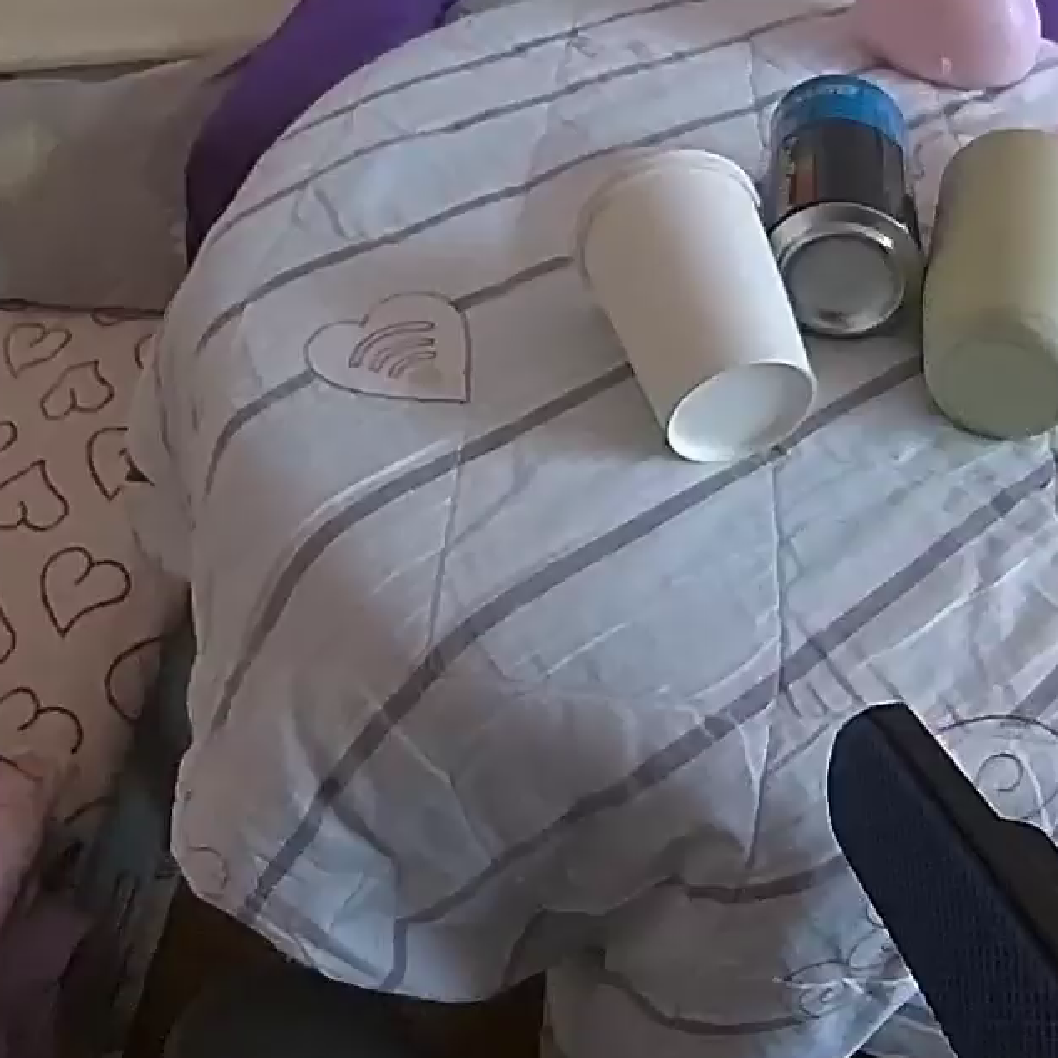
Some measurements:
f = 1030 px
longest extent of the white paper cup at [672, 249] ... 4.3 inches.
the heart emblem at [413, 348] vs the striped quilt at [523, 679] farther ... The heart emblem.
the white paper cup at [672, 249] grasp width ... 2.3 inches.
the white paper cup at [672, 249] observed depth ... 13.0 inches.
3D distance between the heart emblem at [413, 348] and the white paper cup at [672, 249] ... 4.3 inches.
